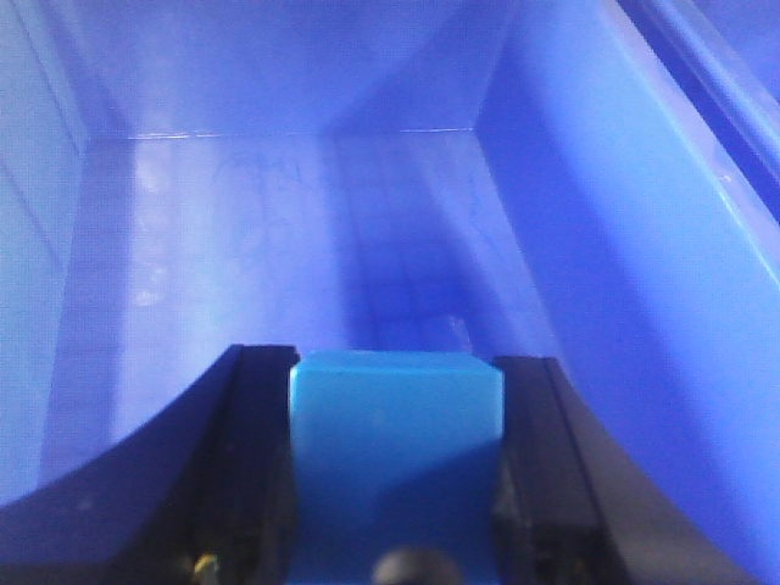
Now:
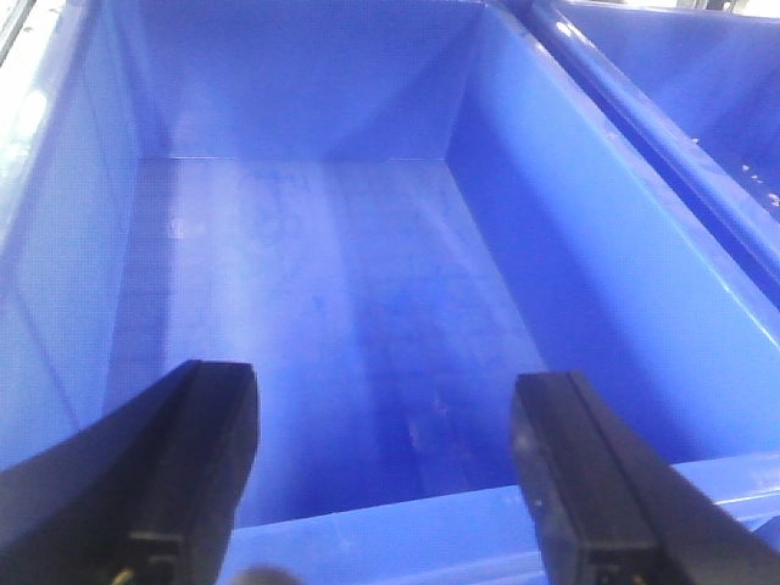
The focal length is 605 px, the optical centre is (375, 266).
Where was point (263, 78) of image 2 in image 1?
[236, 40]
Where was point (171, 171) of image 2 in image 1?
[126, 157]
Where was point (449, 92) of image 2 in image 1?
[481, 47]
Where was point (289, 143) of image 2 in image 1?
[276, 116]
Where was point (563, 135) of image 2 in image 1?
[647, 153]
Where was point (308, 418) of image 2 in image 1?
hidden
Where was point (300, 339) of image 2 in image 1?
hidden
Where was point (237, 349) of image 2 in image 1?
hidden
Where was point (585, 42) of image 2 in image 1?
out of view
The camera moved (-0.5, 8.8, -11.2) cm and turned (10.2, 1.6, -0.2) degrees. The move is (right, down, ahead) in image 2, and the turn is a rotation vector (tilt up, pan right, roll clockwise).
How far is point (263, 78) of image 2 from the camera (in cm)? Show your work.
Same point in image 1: (236, 40)
Lens distortion: small
Without the rotation = (236, 40) rotated by (-10.2, -1.6, 0.2) degrees = (226, 155)
Shift in y = 155 - 78 = 77 px
Pixels from centre = 155 - 266 = -111 px
Depth = (focal length * move down - pixels from centre * move ahead) / shift = (605 * 8.8 - (-111) * (-11.2)) / 77 = (5324 - 1243.2) / 77 = 4080.8 / 77 = 53.0 cm
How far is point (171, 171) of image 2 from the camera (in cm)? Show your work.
Same point in image 1: (126, 157)
Lens distortion: small
Without the rotation = (126, 157) rotated by (-10.2, -1.6, 0.2) degrees = (110, 264)
Shift in y = 264 - 171 = 93 px
Pixels from centre = 264 - 266 = -2 px
Depth = (focal length * move down - pixels from centre * move ahead) / shift = (605 * 8.8 - (-2) * (-11.2)) / 93 = (5324 - 22.4) / 93 = 5301.6 / 93 = 57.0 cm
